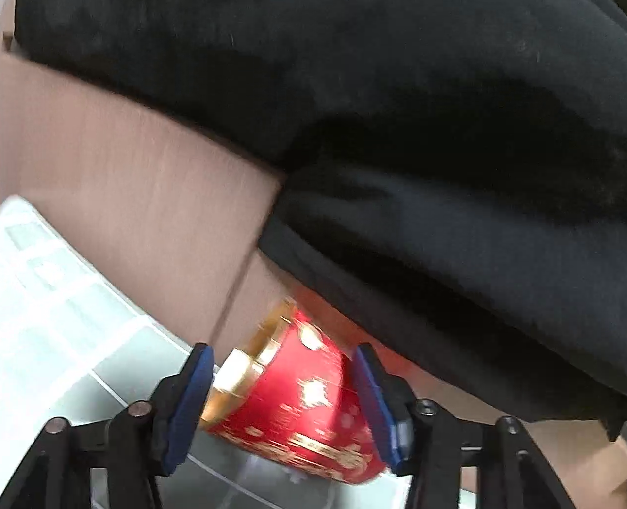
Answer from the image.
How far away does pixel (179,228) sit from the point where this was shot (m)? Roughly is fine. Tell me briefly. From the lens, pixel (179,228) is about 0.14 m away.
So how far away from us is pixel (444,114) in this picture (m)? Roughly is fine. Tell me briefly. Pixel (444,114) is at a depth of 0.08 m.
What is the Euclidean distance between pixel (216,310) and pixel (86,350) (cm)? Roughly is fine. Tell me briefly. The vector from pixel (216,310) to pixel (86,350) has a length of 7 cm.
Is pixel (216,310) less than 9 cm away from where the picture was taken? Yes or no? no
